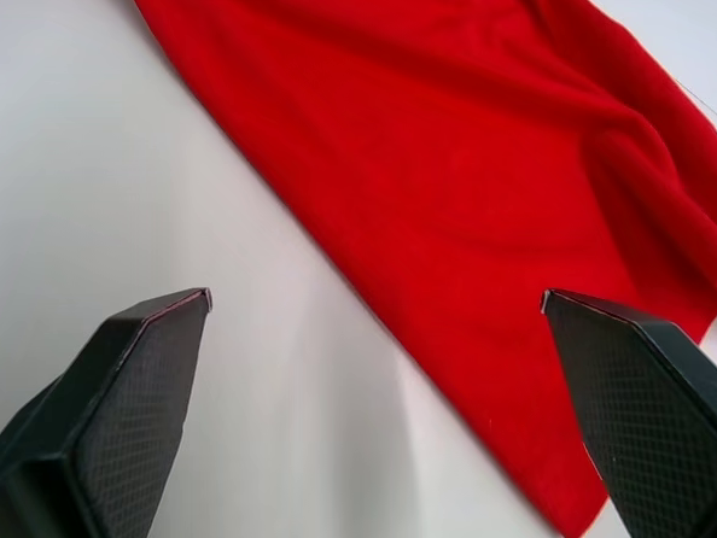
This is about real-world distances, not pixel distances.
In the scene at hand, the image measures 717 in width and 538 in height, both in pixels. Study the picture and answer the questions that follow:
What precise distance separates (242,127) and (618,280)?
0.165 metres

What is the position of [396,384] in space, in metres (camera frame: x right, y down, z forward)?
(0.011, 0.035, 0.145)

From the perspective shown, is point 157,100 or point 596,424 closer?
point 596,424

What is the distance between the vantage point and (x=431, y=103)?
220mm

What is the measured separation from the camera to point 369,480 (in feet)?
0.422

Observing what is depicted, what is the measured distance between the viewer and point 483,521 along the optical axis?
0.426 ft

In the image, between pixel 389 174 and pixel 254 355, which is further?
pixel 389 174

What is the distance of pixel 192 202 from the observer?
0.161 m

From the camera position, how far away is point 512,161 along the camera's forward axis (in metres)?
0.215

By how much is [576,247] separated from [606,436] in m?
0.136

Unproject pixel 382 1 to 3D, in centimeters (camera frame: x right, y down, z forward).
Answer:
(1.2, -13.8, 24.3)

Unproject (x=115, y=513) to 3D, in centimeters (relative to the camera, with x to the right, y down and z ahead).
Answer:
(-3.2, 3.2, 6.2)

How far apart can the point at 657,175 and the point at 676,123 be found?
0.040 m

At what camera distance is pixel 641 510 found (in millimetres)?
68

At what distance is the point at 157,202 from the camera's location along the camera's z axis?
158 millimetres

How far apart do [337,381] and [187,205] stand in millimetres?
78

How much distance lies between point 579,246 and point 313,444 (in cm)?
13.8

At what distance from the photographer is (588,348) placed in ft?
0.272

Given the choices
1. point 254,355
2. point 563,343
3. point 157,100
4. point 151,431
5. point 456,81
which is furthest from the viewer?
point 456,81

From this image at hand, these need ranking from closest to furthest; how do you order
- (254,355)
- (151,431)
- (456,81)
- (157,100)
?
1. (151,431)
2. (254,355)
3. (157,100)
4. (456,81)

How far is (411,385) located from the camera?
14.6cm

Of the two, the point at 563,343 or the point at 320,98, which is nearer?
the point at 563,343

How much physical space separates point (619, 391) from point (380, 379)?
0.080 metres
